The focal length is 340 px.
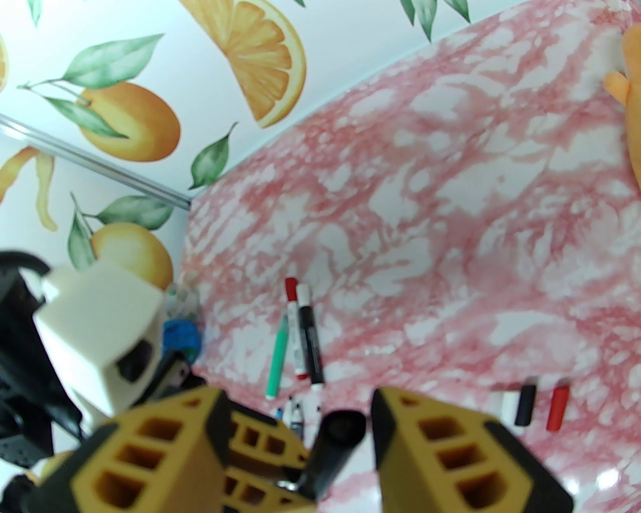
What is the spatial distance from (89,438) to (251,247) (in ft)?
1.755

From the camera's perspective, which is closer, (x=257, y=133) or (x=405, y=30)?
(x=405, y=30)

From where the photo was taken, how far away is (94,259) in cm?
70.6

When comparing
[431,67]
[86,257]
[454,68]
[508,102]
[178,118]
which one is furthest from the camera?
[86,257]

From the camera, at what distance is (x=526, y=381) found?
0.716 ft

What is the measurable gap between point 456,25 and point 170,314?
2.526ft

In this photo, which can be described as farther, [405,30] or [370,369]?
[405,30]

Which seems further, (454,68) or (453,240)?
(454,68)

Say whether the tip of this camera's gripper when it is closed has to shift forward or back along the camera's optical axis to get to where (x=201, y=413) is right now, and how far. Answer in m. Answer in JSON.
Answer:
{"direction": "back", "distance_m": 0.018}

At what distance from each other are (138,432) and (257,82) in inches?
23.33

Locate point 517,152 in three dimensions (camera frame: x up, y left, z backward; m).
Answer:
(0.094, -0.228, -0.286)

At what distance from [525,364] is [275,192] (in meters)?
0.474

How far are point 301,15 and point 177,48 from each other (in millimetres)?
218

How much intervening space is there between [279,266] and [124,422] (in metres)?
0.451

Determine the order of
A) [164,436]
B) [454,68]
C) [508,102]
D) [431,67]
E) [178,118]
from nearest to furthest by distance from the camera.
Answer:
[164,436] < [508,102] < [454,68] < [431,67] < [178,118]

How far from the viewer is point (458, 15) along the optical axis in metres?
0.374

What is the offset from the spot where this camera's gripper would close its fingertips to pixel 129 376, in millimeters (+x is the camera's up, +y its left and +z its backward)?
(3, 61, -6)

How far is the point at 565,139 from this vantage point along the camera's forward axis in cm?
24.3

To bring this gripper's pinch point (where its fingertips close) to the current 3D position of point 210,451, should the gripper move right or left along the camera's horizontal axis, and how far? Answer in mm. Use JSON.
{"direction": "left", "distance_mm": 25}

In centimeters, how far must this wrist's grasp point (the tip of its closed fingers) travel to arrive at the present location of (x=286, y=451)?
6.6

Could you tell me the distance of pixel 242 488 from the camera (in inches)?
4.33

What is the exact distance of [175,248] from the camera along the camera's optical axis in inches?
34.92

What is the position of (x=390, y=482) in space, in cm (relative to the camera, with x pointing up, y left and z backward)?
(-6.0, -2.2, -6.4)

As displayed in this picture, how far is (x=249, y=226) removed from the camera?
24.04 inches

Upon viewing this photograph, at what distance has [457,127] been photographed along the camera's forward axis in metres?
0.351

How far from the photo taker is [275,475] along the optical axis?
130 millimetres

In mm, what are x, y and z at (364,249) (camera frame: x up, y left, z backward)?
(-10, -77, -403)
